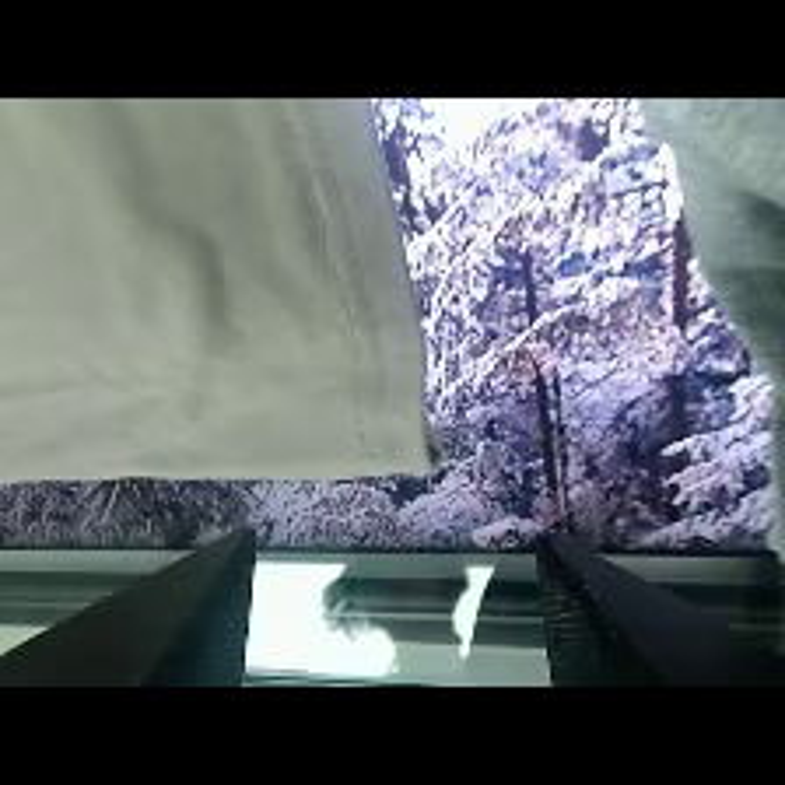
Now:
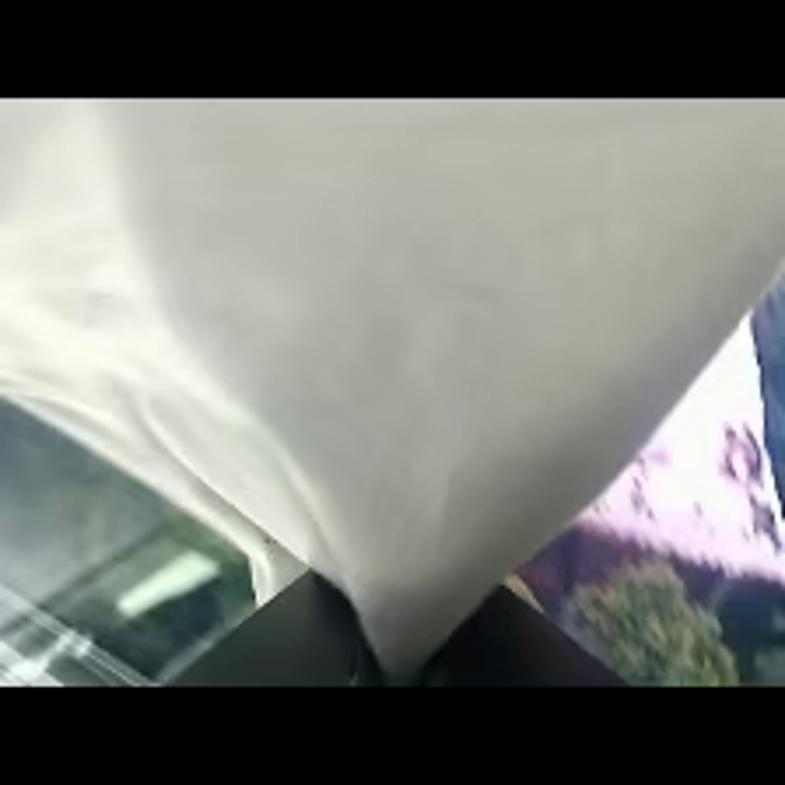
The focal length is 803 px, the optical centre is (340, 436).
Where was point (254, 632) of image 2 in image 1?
on the gripper
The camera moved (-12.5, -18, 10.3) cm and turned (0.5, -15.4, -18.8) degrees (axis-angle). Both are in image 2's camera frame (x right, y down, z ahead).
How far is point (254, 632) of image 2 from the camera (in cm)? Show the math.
In image 1: it moves with the camera, so can't triangulate
Depth ~ 11.4 cm
